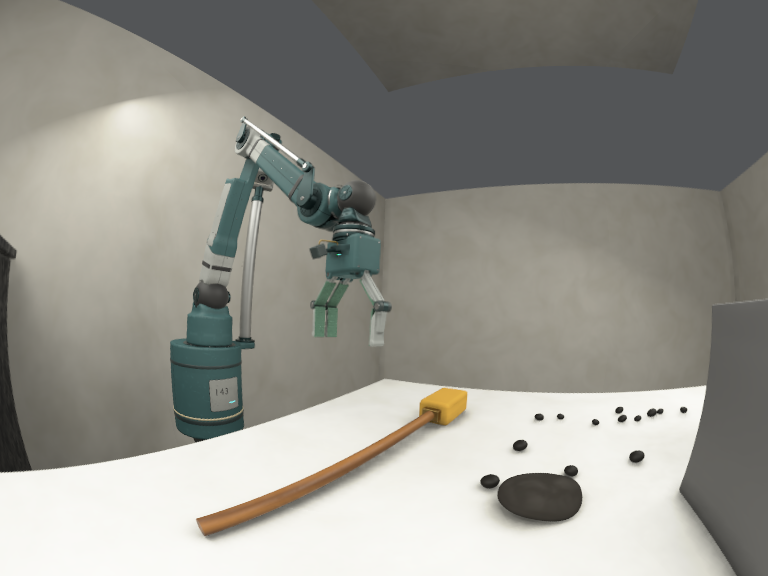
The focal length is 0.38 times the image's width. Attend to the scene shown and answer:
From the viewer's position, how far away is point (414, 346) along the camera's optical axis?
324.9 cm

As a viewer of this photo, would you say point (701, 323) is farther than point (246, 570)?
Yes

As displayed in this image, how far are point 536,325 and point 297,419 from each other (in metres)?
2.60

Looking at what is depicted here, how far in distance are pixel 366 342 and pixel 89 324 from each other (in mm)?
2642

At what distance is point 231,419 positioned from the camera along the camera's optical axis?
2.874ft

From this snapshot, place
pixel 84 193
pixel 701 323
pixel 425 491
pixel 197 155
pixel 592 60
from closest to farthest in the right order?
pixel 425 491
pixel 84 193
pixel 197 155
pixel 701 323
pixel 592 60

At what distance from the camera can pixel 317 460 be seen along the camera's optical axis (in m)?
0.59

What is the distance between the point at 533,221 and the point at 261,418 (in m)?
3.13

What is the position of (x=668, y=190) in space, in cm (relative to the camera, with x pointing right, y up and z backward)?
(322.3, 110.5, -200.1)

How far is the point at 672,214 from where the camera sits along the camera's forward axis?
198.4 centimetres

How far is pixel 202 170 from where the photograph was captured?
4.559ft

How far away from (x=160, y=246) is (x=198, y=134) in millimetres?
719

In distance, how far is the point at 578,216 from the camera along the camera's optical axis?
2538 millimetres

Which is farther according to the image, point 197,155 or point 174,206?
point 197,155

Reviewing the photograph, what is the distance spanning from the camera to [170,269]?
1256 millimetres

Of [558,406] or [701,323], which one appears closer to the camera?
[558,406]

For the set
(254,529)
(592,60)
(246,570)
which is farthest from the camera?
(592,60)

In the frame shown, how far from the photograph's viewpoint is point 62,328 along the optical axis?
0.69m

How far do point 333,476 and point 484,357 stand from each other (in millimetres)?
2694

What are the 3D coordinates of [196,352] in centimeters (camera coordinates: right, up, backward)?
(-62.9, -21.6, -81.4)

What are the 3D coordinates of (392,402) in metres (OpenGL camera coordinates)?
(0.034, -0.460, -1.100)

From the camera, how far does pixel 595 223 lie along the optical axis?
244.5 centimetres

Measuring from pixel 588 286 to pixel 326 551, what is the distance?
10.143ft
